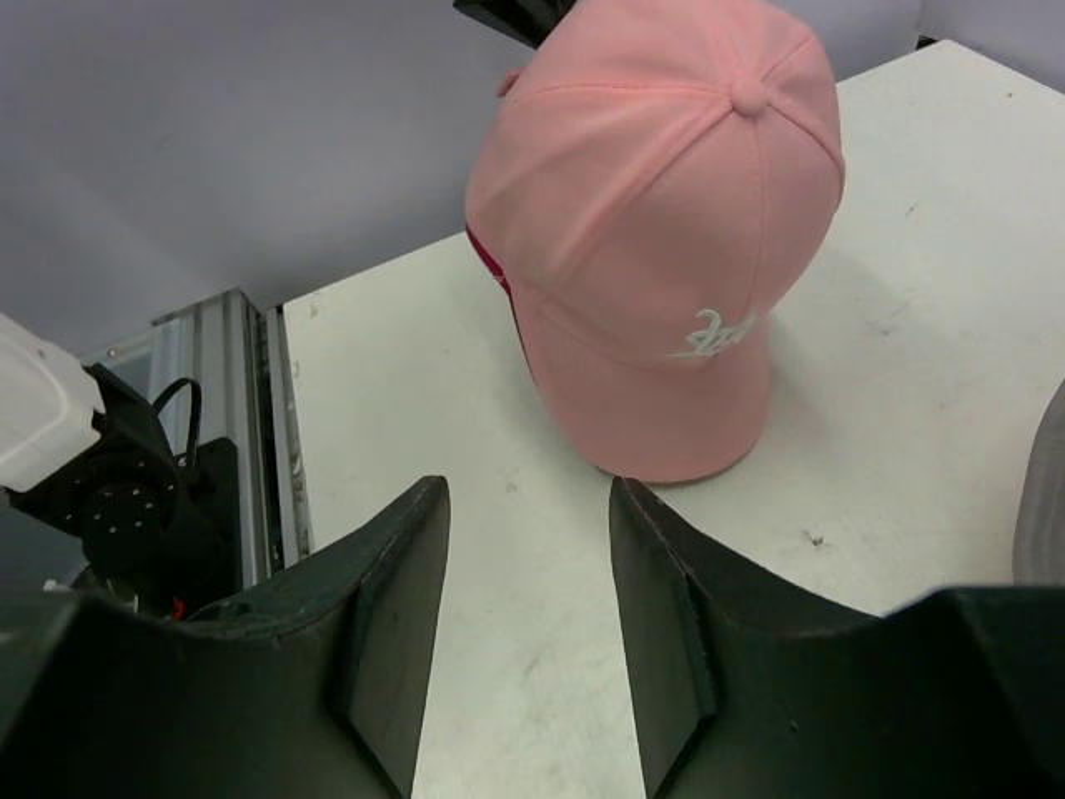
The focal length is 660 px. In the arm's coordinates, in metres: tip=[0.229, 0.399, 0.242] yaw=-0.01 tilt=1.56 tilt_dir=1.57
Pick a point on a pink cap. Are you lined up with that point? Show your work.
Pink cap: pixel (656, 190)
Going straight down, the gripper lands at: (627, 731)
Error right in the picture ≈ 0.047 m
Error up in the picture ≈ 0.143 m
Picture right, in the arm's axes = (cos(yaw), sin(yaw)) = (cos(-0.01), sin(-0.01)) = (1.000, -0.010)
Picture up, in the arm's axes = (-sin(yaw), cos(yaw)) = (0.010, 1.000)
Move = error right × picture right + error up × picture up = 0.047 × (1.000, -0.010) + 0.143 × (0.010, 1.000) = (0.048, 0.143) m
Target = tip + move = (0.229, 0.399) + (0.048, 0.143) = (0.277, 0.542) m
Length of the move = √(0.048² + 0.143²) = 0.151 m
Lined up (within 0.02 m)? 0.151 ≥ 0.02, so no
